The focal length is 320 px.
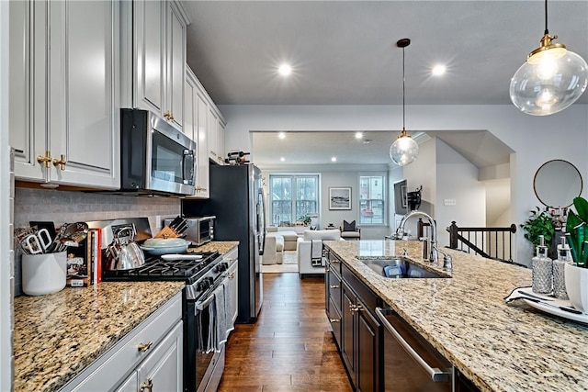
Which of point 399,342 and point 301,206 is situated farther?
point 301,206

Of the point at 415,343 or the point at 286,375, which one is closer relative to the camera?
the point at 415,343

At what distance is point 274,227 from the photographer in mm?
9742

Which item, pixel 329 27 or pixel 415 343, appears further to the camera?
pixel 329 27

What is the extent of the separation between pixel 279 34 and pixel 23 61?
1954mm

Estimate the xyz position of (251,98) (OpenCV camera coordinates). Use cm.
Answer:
(-55, -124, 413)

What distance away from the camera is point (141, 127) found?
1.63 meters

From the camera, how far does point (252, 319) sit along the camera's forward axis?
3510 mm

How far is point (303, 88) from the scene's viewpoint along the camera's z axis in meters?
3.78

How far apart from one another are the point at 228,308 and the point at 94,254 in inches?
45.2

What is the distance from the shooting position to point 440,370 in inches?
34.9

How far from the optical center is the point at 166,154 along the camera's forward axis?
6.34 ft

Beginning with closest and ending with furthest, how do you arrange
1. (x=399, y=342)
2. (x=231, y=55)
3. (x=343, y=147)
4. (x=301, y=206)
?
(x=399, y=342), (x=231, y=55), (x=343, y=147), (x=301, y=206)

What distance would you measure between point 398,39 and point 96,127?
2382mm

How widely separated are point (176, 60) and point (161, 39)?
249mm

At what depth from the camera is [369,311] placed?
5.39 ft

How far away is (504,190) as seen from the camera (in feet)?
20.7

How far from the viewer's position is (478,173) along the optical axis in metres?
6.07

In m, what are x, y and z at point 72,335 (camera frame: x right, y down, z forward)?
(-0.64, 0.40, 0.93)

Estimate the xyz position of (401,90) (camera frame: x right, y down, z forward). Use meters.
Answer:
(1.30, -1.27, 3.89)

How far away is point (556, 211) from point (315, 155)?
549 centimetres

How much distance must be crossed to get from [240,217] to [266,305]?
54.0 inches

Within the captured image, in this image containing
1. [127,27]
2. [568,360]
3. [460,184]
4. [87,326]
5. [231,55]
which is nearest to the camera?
[568,360]
